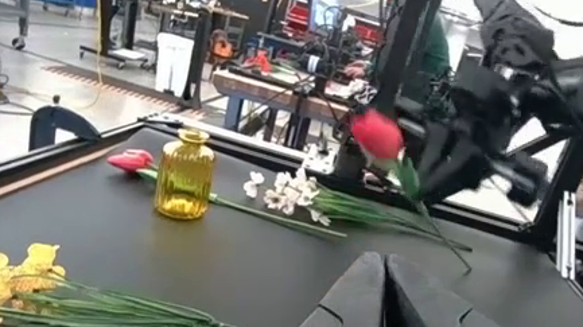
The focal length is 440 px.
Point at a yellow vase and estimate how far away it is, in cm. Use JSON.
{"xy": [186, 170], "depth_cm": 49.2}
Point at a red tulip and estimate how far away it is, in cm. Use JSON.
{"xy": [132, 160], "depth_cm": 57.1}
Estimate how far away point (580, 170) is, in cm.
74.2
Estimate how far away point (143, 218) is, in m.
0.484
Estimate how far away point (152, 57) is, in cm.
498.9
